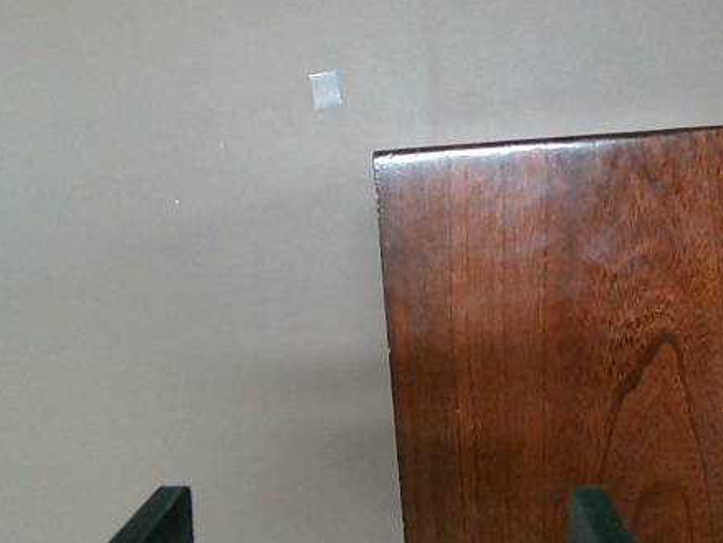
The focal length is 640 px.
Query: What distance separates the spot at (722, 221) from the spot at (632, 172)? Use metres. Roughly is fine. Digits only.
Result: 0.06
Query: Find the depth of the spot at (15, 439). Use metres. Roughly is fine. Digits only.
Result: 0.63
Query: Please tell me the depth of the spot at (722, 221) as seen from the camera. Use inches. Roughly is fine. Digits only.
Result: 13
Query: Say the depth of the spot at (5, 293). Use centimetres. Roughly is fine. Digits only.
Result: 62
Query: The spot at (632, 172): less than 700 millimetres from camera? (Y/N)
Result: Y.
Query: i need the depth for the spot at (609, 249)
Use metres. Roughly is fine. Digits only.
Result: 0.35
